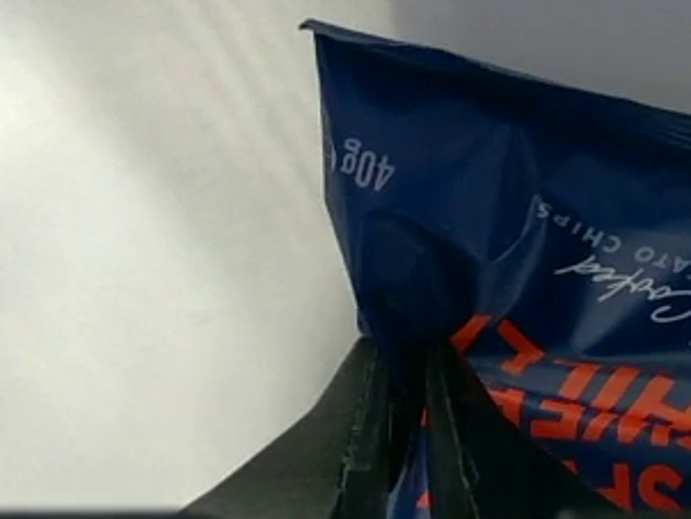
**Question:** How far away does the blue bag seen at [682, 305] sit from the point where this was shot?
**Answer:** 144 millimeters

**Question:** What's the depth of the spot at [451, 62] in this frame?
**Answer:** 142 millimeters

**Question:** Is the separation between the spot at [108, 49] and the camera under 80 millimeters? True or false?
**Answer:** false

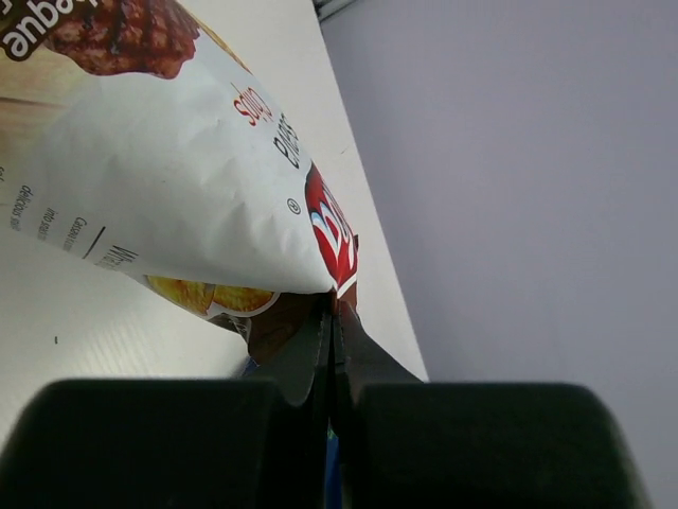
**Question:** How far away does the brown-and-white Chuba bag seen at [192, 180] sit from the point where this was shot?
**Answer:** 105 millimeters

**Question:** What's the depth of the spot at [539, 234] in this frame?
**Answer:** 577 millimeters

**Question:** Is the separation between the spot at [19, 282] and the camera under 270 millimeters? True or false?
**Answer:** true

